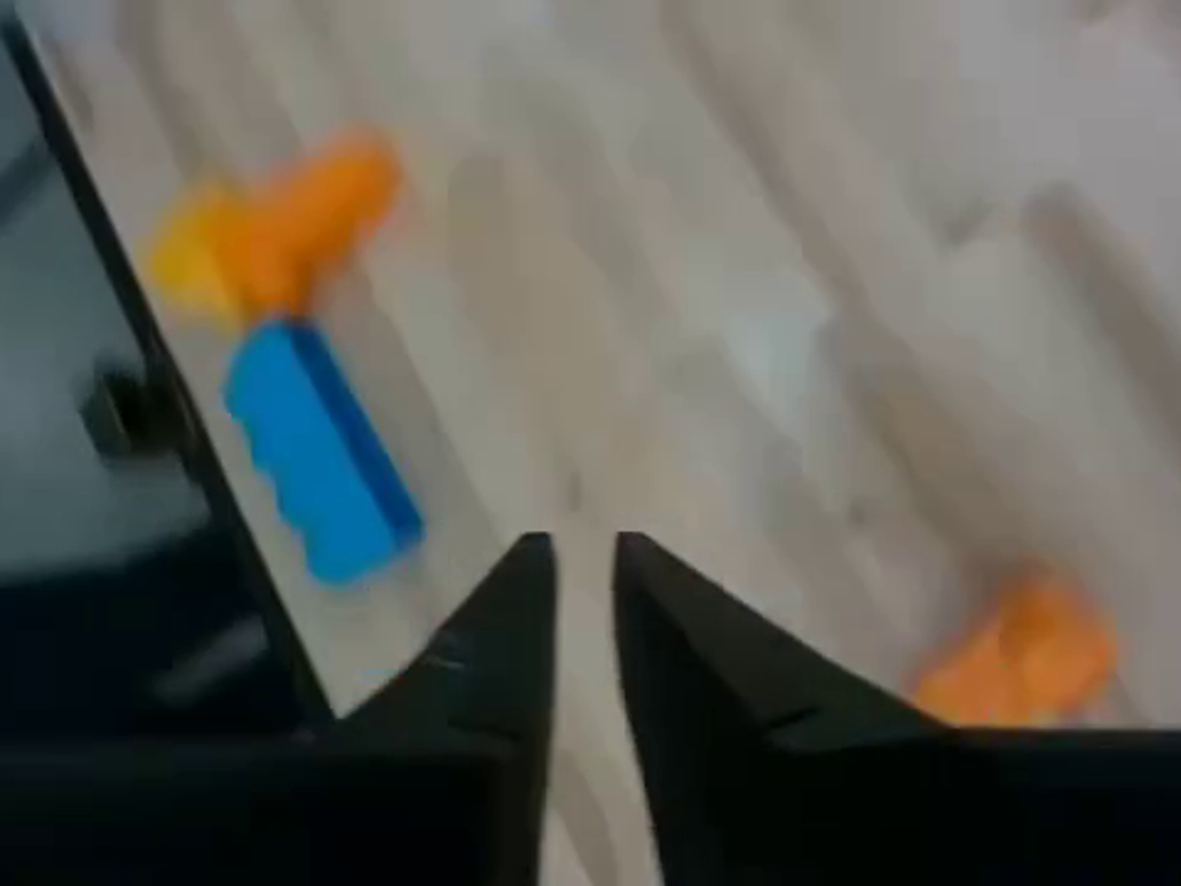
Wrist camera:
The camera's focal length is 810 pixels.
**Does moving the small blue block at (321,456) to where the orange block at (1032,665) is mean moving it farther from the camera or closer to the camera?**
closer

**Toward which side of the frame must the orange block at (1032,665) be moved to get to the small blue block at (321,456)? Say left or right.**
left

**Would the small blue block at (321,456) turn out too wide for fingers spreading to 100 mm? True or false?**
False

